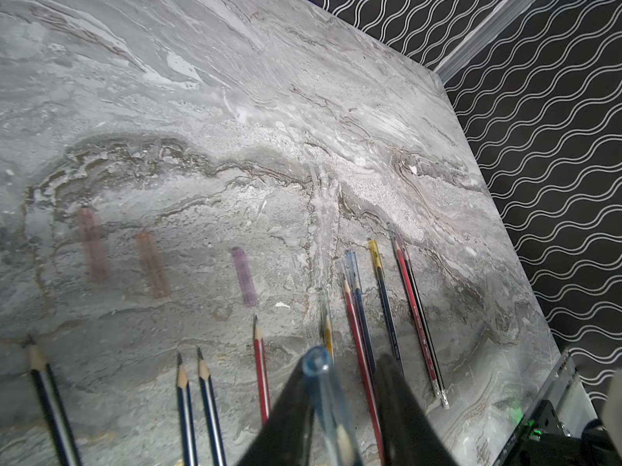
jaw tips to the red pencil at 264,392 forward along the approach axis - 6.3 cm
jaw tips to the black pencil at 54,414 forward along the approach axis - 2.0 cm
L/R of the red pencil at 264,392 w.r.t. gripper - Left
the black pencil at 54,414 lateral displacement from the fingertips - Left by 15.7 cm
